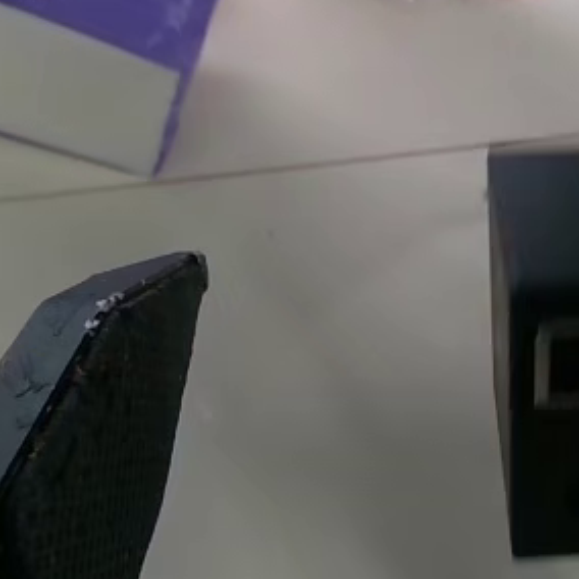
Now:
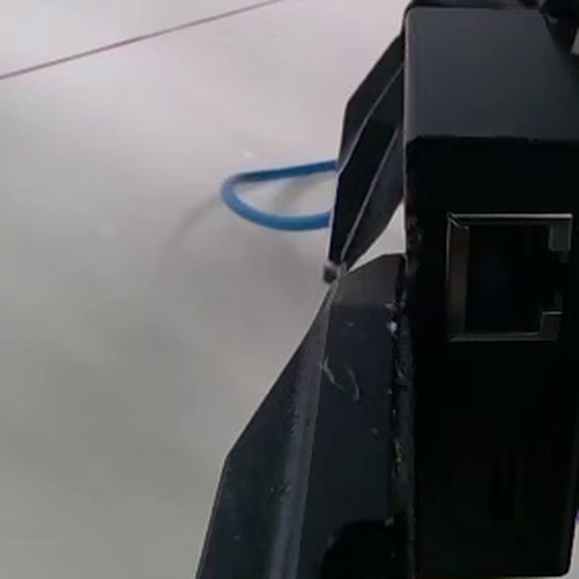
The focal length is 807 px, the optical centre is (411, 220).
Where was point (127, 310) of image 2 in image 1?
[460, 436]
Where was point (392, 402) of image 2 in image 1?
on the gripper
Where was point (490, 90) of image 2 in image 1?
on the gripper
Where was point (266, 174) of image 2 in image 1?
out of view
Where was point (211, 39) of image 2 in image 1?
hidden
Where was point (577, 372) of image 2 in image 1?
on the gripper
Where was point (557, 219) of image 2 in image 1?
moved
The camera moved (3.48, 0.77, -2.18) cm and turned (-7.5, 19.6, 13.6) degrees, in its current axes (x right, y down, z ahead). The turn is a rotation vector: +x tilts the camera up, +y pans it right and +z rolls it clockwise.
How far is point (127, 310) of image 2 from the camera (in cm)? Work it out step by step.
Match in image 1: (460, 436)
Lens distortion: small
Without the rotation = (460, 436) rotated by (7.5, -19.6, -13.6) degrees = (221, 346)
Shift in x = 221 - 127 = 94 px
Pixels from centre = 221 - 411 = -190 px
Depth = (focal length · move right - pixels from centre · move ahead) / shift = (807 · 3.48 - (-190) · (-2.18)) / 94 = (2808.36 - 414.2) / 94 = 2394.16 / 94 = 25.5 cm
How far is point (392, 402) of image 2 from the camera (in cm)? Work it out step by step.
Match in image 1: it moves with the camera, so can't triangulate
Depth ≈ 6.7 cm
